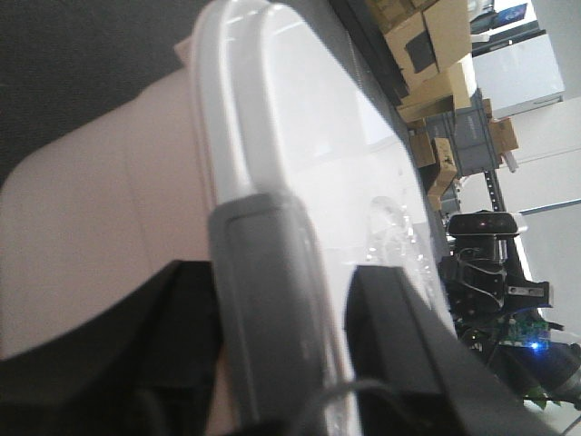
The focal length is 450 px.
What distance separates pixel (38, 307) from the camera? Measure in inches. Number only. 6.6
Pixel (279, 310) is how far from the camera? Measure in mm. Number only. 96
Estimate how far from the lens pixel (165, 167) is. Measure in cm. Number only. 14.5
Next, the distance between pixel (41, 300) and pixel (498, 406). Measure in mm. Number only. 161
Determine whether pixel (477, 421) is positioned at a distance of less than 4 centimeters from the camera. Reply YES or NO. NO
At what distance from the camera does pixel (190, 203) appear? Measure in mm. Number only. 135
